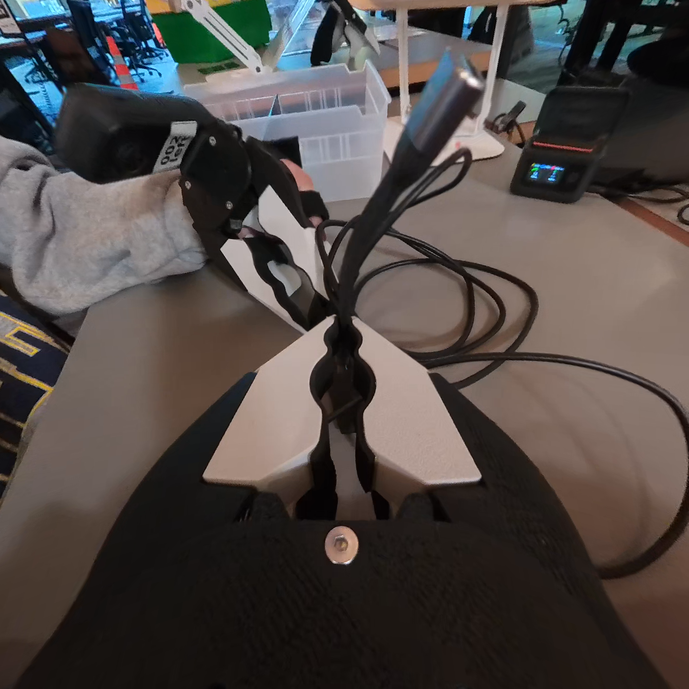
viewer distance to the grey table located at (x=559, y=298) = 9.8 in
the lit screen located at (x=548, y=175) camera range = 12.6 in
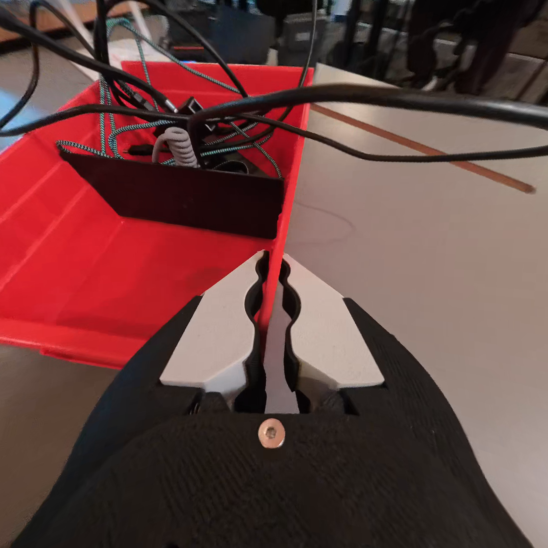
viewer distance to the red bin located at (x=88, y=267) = 8.9 in
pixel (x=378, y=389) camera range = 2.5 in
